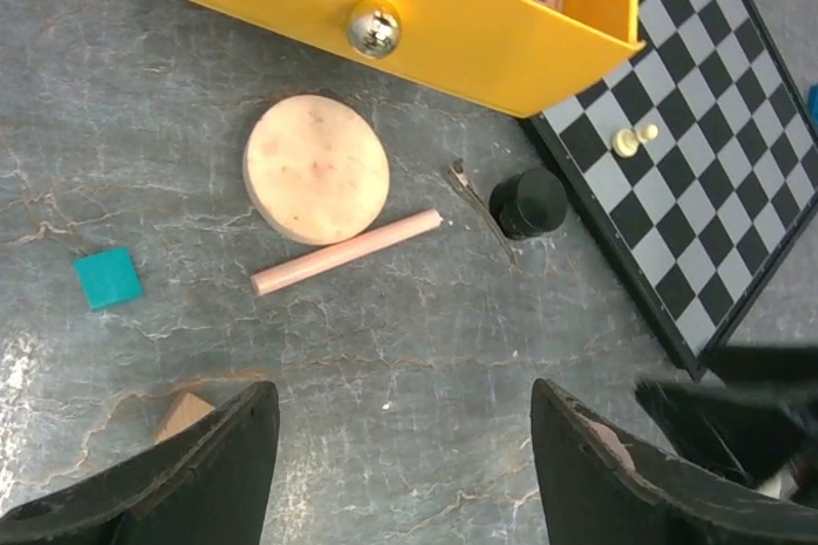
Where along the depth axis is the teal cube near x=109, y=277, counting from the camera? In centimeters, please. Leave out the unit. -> 28.7
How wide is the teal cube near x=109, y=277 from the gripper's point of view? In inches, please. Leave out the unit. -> 1.0
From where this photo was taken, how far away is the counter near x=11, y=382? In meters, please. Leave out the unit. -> 0.287
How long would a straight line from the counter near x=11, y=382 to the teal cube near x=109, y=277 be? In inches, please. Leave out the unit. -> 2.7
